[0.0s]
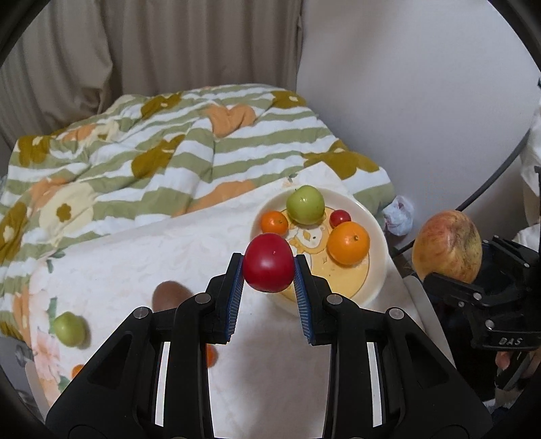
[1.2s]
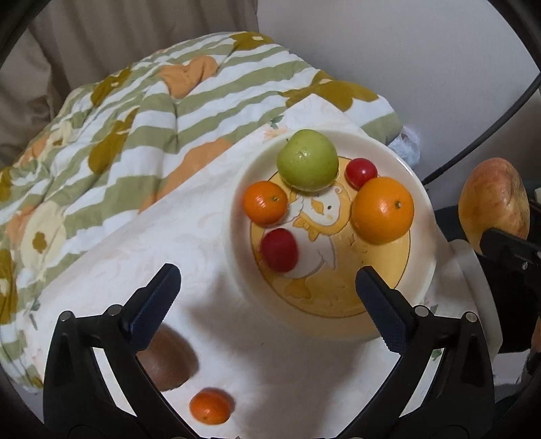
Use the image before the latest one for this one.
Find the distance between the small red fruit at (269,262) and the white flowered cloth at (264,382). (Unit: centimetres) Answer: around 19.1 cm
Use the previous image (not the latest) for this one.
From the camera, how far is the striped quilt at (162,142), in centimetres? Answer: around 65.7 cm
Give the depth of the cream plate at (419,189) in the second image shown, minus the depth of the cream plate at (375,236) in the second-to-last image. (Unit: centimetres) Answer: -10.9 cm
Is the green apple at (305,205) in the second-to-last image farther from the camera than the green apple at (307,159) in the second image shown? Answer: yes
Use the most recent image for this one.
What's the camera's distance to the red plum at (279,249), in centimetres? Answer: around 15.4 cm
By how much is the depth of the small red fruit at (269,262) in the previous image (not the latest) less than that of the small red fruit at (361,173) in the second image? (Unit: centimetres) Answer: 8.3 cm
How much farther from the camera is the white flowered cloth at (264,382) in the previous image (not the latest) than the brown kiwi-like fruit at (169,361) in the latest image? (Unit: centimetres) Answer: 6.5 cm
